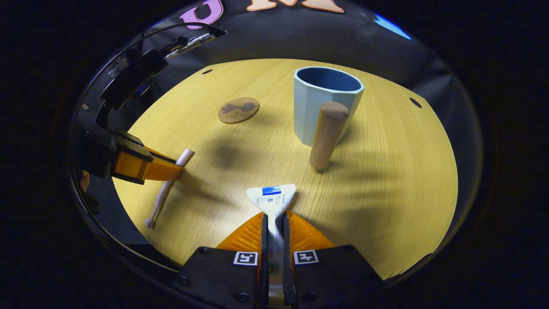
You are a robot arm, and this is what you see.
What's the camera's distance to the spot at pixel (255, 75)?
12.7 inches
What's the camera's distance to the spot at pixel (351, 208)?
5.1 inches
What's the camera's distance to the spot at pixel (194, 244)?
4.8 inches
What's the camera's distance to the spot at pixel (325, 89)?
3.9 inches
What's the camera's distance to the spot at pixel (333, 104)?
3.4 inches
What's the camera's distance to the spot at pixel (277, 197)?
5.2 inches
